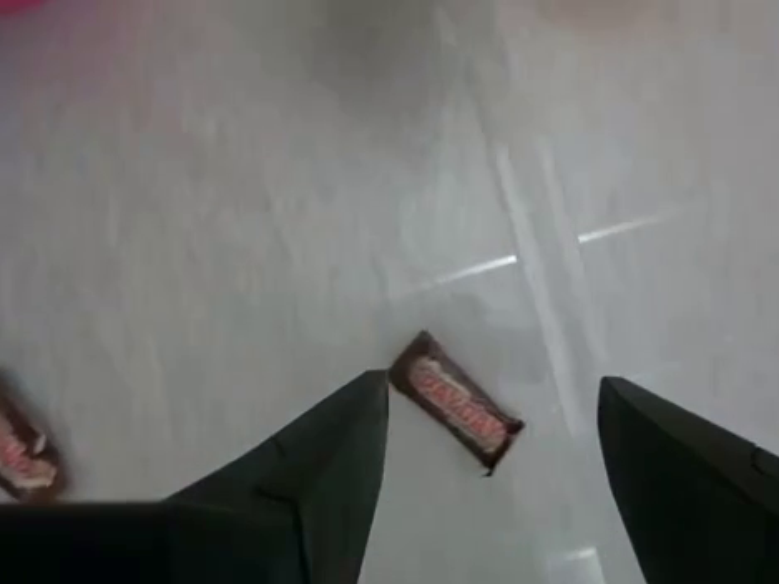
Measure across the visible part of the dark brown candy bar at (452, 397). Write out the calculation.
Physical size ≈ 8.4 cm
Endpoints: (403, 352), (508, 448)
Size in the image = √((508 − 403)² + (448 − 352)²) = 142 px
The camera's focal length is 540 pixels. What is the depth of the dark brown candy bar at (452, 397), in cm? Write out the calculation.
Depth = focal length × physical size ÷ size in the image = 540 × 8.4 ÷ 142 = 31.9 cm
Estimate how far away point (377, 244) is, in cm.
33.5
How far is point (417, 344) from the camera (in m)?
0.325
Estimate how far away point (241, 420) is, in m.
0.332
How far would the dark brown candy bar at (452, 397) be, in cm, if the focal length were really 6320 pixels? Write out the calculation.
Depth = focal length × physical size ÷ size in the image = 6320 × 8.4 ÷ 142 = 373.9 cm
